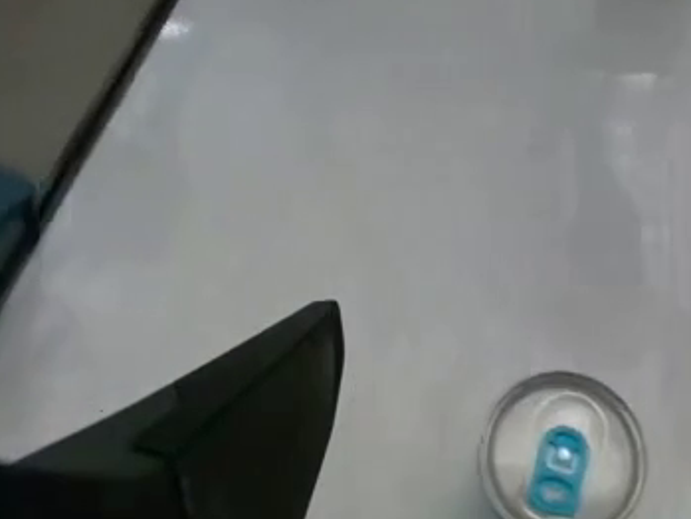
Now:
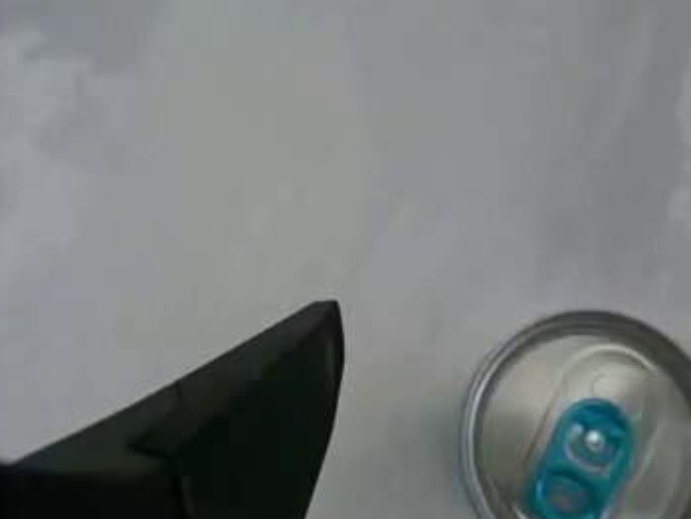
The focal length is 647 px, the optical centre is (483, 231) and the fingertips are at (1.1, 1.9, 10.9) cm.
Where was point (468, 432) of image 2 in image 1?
[484, 461]
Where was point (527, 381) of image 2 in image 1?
[515, 423]
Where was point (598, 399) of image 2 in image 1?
[563, 426]
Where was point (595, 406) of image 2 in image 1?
[561, 432]
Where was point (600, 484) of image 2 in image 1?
[574, 480]
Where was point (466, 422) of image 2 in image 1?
[481, 455]
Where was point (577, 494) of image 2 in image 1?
[560, 489]
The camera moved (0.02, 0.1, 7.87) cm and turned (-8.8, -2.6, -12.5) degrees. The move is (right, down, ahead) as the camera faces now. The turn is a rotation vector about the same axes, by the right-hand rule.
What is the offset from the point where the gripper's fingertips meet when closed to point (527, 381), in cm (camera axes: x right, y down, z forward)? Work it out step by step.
Same point in image 1: (515, 423)
Lens distortion: small
With the camera's turn undone = (515, 423) rotated by (8.8, 2.6, 12.5) degrees = (512, 325)
Shift in y = 325 - 381 = -56 px
Pixels from centre = 325 - 231 = 94 px
Depth = (focal length · move down - pixels from centre · move ahead) / shift = (647 · 0.1 - 94 · 7.87) / (-56) = (64.7 - 739.78) / (-56) = -675.08 / (-56) = 12.1 cm
Right of the camera = (x - centre x) · depth / focal length = (527 - 483) · 12.1 / 647 = 0.8 cm
Down from the camera = (y - centre y) · depth / focal length = (381 - 231) · 12.1 / 647 = 2.8 cm
From the fingertips = (right, down, depth) - fingertips = (0.8, 2.8, 12.1) - (1.1, 1.9, 10.9) = (-0.3, 0.9, 1.2) cm
Would the fingertips close on that exact spot? maybe
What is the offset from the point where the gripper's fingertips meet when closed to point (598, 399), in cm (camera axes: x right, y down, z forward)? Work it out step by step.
Same point in image 1: (563, 426)
Lens distortion: small
With the camera's turn undone = (563, 426) rotated by (8.8, 2.6, 12.5) degrees = (557, 338)
Shift in y = 338 - 399 = -61 px
Pixels from centre = 338 - 231 = 107 px
Depth = (focal length · move down - pixels from centre · move ahead) / shift = (647 · 0.1 - 107 · 7.87) / (-61) = (64.7 - 842.09) / (-61) = -777.39 / (-61) = 12.7 cm
Right of the camera = (x - centre x) · depth / focal length = (598 - 483) · 12.7 / 647 = 2.3 cm
Down from the camera = (y - centre y) · depth / focal length = (399 - 231) · 12.7 / 647 = 3.3 cm
From the fingertips = (right, down, depth) - fingertips = (2.3, 3.3, 12.7) - (1.1, 1.9, 10.9) = (1.2, 1.4, 1.8) cm
Would the fingertips close on that exact spot? no
